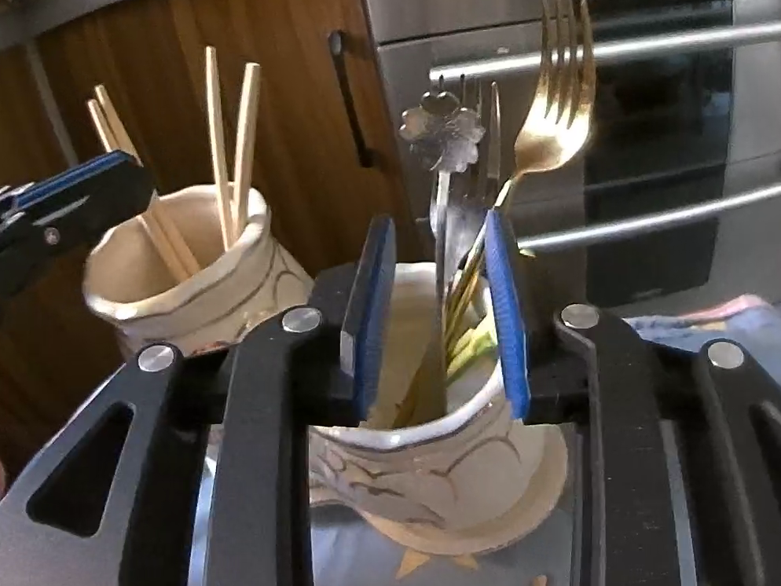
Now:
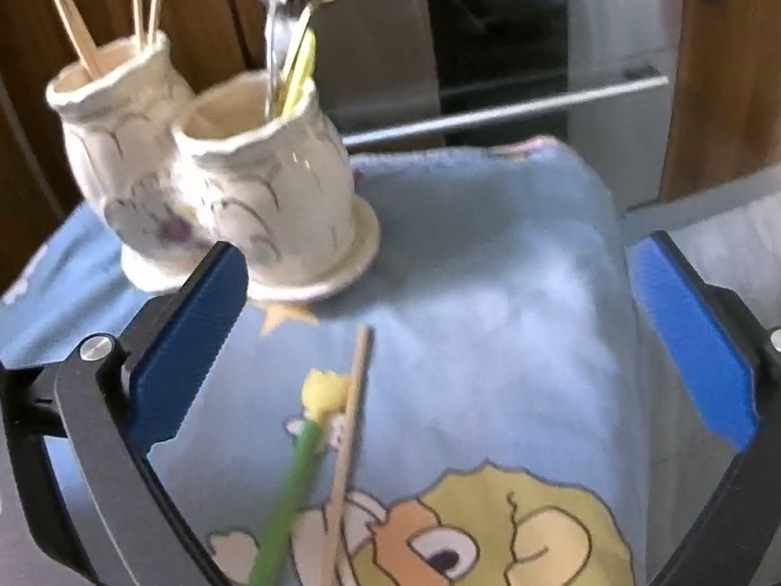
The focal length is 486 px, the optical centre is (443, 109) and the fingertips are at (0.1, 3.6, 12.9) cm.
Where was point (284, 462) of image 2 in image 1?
out of view
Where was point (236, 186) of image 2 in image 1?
[395, 477]
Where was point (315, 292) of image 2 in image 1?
[480, 548]
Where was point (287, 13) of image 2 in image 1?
[466, 200]
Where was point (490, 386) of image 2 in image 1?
out of view
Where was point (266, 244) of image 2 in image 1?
[428, 524]
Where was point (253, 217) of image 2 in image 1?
[415, 505]
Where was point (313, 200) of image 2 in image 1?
[500, 470]
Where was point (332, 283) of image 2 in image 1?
[503, 538]
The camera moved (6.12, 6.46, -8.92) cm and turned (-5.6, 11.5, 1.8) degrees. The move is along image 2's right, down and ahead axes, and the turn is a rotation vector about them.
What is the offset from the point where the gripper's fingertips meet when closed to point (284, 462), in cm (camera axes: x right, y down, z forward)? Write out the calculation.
In image 1: out of view, so can't triangulate
Depth ≈ 17.2 cm
Right of the camera ≈ -7.4 cm
Down from the camera ≈ 16.4 cm
Offset = (right, down, depth) - fingertips = (-7.4, 16.4, 17.2) - (0.1, 3.6, 12.9) = (-7.5, 12.8, 4.3) cm
Would closing now pinch that exact spot? no
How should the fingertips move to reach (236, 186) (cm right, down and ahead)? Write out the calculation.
In image 1: (395, 477)
Lens distortion: too large to triangulate
Depth ≈ 21.0 cm
Right of the camera ≈ -9.6 cm
Down from the camera ≈ 3.6 cm
Offset = (right, down, depth) - fingertips = (-9.6, 3.6, 21.0) - (0.1, 3.6, 12.9) = (-9.7, 0.0, 8.1) cm
Would closing now pinch that exact spot? no
